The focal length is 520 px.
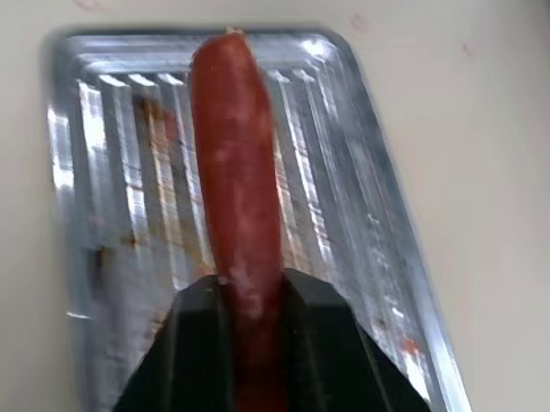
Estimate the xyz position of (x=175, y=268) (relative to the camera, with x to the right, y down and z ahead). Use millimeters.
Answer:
(-36, 23, 186)

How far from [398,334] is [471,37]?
0.172 m

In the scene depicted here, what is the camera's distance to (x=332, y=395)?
6.3cm

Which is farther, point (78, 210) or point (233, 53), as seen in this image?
point (78, 210)

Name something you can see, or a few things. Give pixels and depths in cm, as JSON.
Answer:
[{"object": "sausage", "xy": [241, 247], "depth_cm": 8.9}]

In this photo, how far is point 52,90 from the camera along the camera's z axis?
7.94 inches

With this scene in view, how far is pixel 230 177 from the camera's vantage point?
9.2 centimetres

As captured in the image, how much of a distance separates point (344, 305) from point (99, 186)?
5.32 inches

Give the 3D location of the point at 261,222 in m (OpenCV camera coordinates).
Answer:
(-0.003, 0.003, 0.091)

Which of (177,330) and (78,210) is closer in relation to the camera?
(177,330)

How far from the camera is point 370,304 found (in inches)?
8.03

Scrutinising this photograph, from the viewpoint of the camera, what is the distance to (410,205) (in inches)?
9.15

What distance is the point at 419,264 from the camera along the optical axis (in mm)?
219

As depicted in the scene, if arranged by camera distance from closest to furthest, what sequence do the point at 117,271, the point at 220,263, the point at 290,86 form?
1. the point at 220,263
2. the point at 117,271
3. the point at 290,86

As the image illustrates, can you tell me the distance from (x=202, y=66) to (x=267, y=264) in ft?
0.130

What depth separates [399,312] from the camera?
0.206 meters

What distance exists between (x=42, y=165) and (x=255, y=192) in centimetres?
12.9

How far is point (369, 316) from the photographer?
202mm
